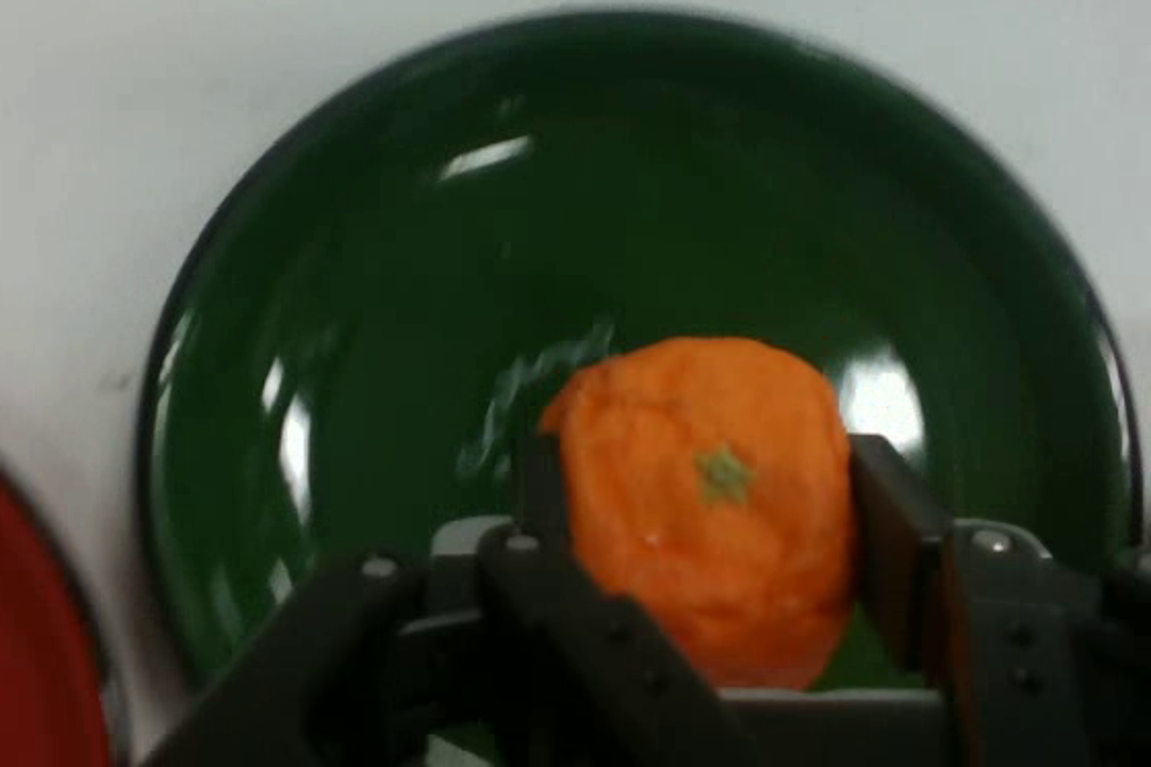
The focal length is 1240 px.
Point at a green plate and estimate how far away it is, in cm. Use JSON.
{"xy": [538, 197], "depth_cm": 33.0}
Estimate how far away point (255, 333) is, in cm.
31.0
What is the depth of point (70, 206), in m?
0.348
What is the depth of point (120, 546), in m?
0.309
